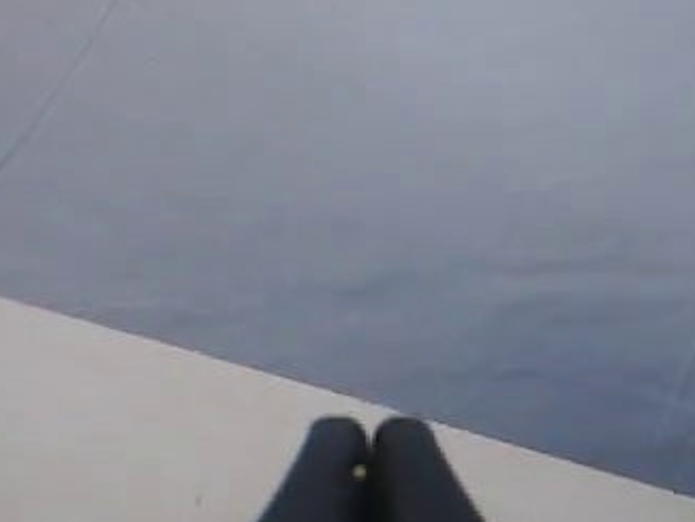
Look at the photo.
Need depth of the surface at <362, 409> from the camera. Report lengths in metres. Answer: Somewhere near 0.779 m.
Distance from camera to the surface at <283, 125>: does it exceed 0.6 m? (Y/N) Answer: Y
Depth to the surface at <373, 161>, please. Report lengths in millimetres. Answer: About 850 mm from the camera.
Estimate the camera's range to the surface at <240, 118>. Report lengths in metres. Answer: Its depth is about 0.814 m.
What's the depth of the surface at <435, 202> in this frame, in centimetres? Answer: About 87.6 cm from the camera.
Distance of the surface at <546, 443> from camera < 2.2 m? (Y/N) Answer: Y
